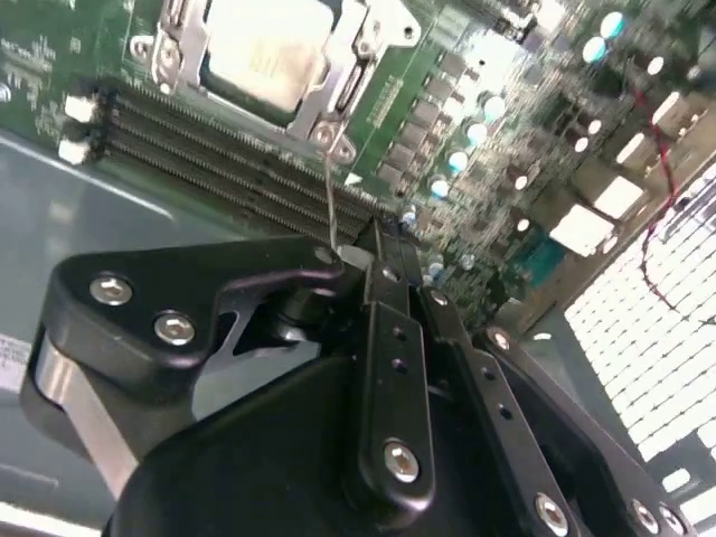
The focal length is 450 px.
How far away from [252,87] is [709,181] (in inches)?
6.96

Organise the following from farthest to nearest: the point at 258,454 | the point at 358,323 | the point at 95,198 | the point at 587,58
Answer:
the point at 95,198, the point at 587,58, the point at 358,323, the point at 258,454

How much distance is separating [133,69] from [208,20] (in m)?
0.04

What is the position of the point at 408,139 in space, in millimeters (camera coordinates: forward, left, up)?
(190, -23, 54)

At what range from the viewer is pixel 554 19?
6.07 inches

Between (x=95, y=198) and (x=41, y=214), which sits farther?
(x=95, y=198)

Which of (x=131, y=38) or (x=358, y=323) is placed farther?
(x=131, y=38)

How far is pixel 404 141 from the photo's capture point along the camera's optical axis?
0.625 ft

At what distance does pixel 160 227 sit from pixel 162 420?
15.9cm

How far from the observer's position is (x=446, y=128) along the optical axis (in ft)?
0.63

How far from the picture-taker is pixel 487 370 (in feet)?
0.31

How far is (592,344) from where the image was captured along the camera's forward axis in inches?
7.01

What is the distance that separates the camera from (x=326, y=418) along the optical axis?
7.2cm

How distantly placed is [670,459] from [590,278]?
0.08 m

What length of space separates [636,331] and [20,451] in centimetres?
19.4

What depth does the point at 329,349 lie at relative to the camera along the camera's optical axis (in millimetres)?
110

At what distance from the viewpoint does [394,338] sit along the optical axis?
8.9cm

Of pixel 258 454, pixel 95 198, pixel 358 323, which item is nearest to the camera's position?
pixel 258 454

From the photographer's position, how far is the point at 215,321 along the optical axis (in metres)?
0.07

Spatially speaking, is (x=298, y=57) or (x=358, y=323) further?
(x=298, y=57)

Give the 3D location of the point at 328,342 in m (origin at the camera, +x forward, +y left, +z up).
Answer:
(0.112, 0.007, -0.019)

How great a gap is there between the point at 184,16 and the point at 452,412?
0.17 meters

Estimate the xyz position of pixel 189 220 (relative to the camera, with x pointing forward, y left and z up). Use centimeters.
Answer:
(21.8, 8.2, 2.2)
